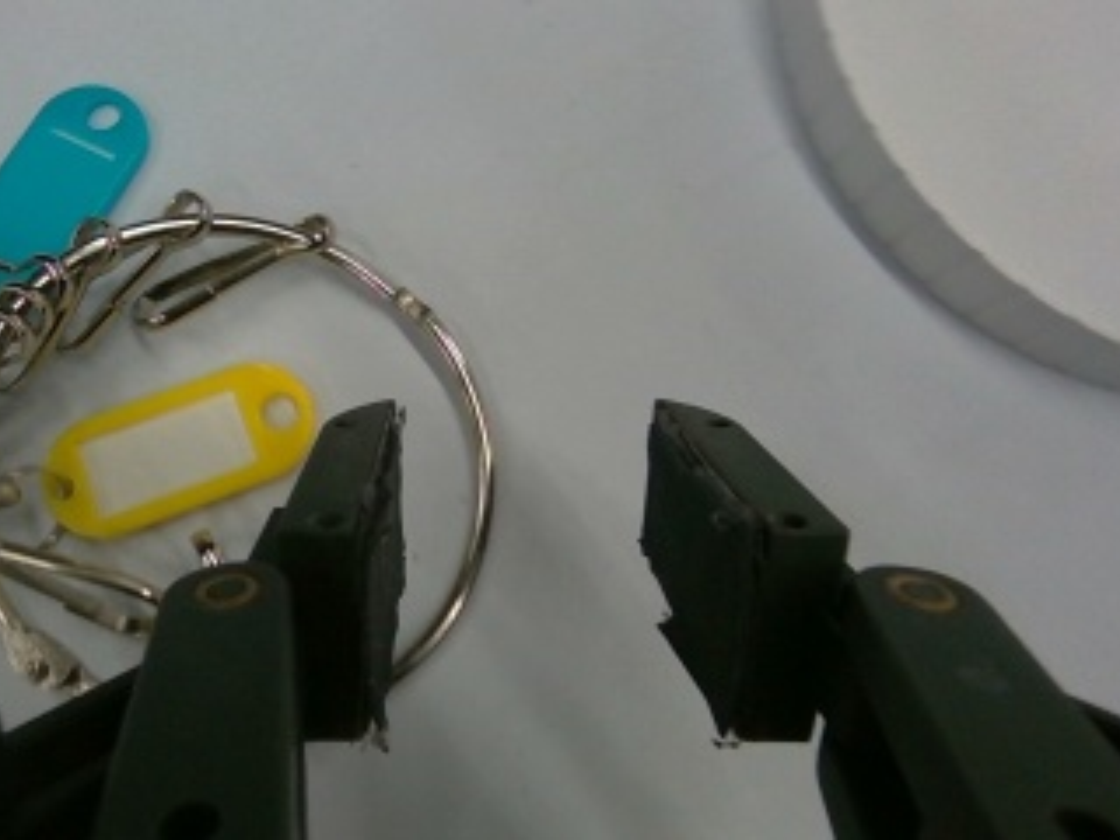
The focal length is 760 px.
If the image centre were the origin and the x-axis pointed right, would the yellow tag located at column 211, row 435's x value be negative or positive? Format: JSON
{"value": "negative"}
Would the yellow tag located at column 211, row 435 mostly fit inside a crop of the image's left half? Format: JSON
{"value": "yes"}
